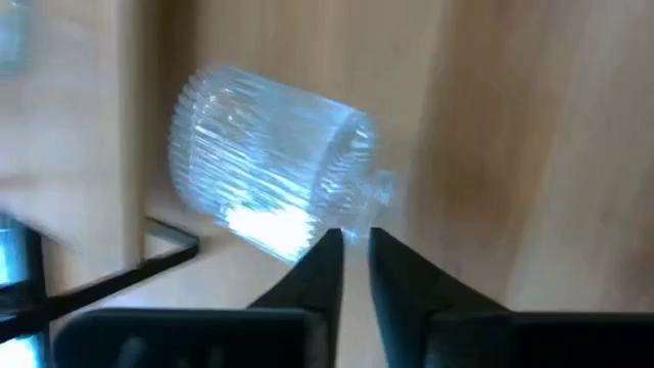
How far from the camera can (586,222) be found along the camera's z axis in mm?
107

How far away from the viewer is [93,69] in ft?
0.49

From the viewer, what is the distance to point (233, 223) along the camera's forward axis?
0.487 feet

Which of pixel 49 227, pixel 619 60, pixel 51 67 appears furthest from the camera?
pixel 49 227

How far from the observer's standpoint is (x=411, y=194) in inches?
5.26

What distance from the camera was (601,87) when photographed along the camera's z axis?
0.328ft

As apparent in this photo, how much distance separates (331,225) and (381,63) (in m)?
0.07

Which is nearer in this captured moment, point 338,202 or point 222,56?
point 338,202

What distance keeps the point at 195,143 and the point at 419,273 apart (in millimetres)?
117

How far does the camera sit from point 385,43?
0.424 feet

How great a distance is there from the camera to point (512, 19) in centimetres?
10.8

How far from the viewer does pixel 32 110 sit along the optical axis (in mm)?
185

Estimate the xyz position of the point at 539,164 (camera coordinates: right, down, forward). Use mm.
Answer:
(71, -8, 111)

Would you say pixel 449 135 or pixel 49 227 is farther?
pixel 49 227

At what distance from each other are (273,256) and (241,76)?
92 millimetres

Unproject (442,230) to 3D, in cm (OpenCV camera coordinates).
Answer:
(4.5, 1.7, 13.0)

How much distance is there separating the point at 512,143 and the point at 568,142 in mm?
16
